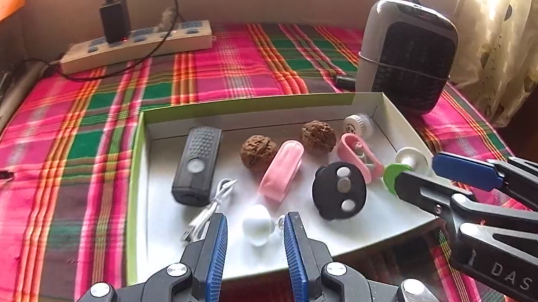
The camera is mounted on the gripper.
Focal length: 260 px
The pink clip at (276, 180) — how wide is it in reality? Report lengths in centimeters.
The pink clip at (276, 180): about 1.9 cm.

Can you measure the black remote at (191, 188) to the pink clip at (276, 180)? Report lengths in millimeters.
Straight line: 59 mm.

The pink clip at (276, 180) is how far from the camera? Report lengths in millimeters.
I'd say 179 mm.

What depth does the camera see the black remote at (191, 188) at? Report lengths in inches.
Its depth is about 6.6 in.

